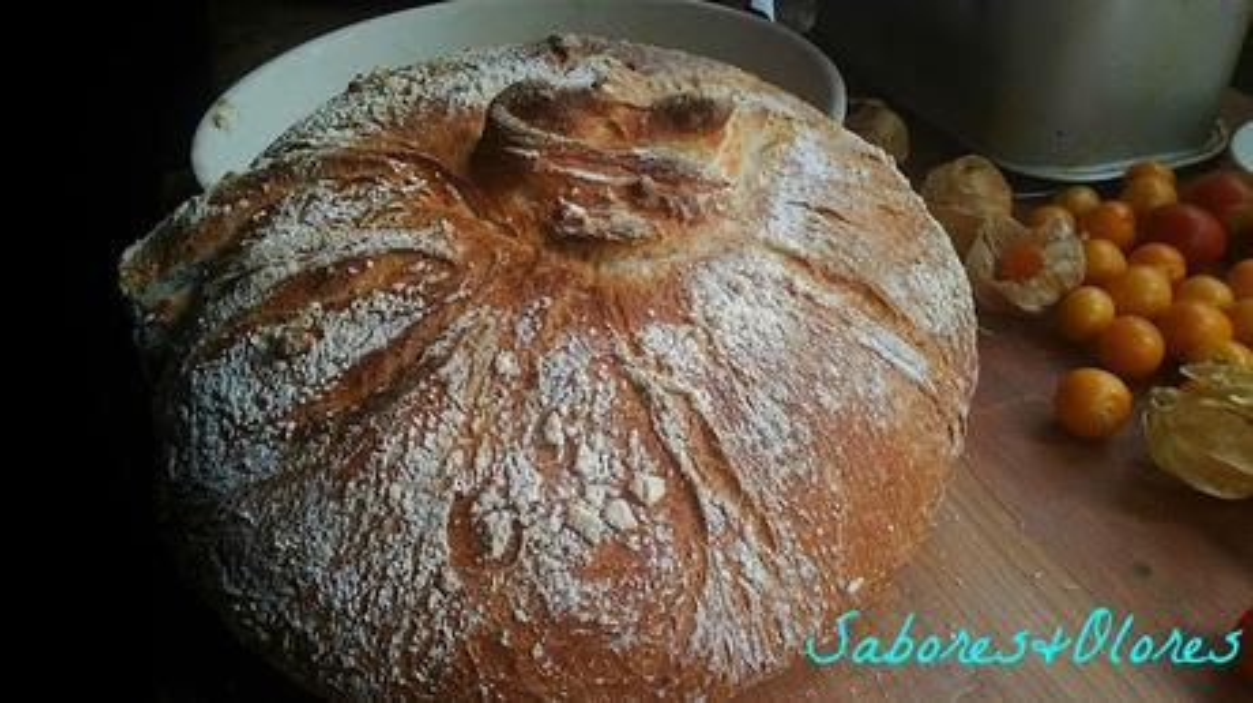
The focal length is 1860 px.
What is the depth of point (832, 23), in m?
0.62
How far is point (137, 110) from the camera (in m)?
0.65
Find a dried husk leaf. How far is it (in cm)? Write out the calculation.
Pixel: (1033, 287)
Edges: (968, 271), (1082, 260)
Size in pixels = √((1082 - 968)² + (271 - 260)²) = 115 px
Real size ≈ 3.1 cm
Depth = focal length · real size / size in pixels = 1860 · 3.1 / 115 = 50.1 cm
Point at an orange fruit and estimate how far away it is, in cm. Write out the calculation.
Pixel: (1090, 401)
Edges: (1055, 399), (1129, 407)
Size in pixels = √((1129 - 1055)² + (407 - 399)²) = 74 px
Real size ≈ 1.9 cm
Depth = focal length · real size / size in pixels = 1860 · 1.9 / 74 = 47.8 cm
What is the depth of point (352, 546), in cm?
37.4
